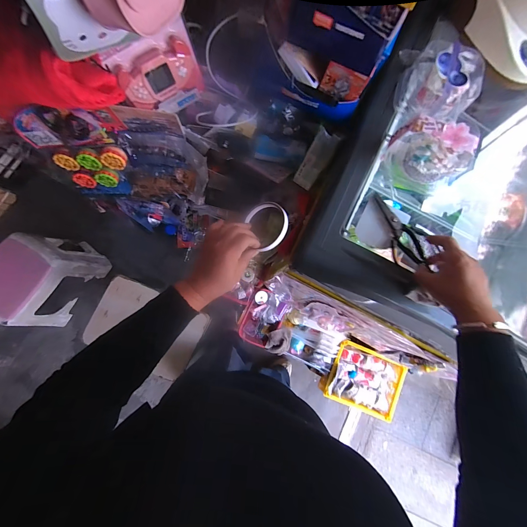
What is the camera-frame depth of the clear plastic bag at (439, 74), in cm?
47.5
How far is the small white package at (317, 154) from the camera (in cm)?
57.2
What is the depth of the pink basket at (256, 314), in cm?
102.4
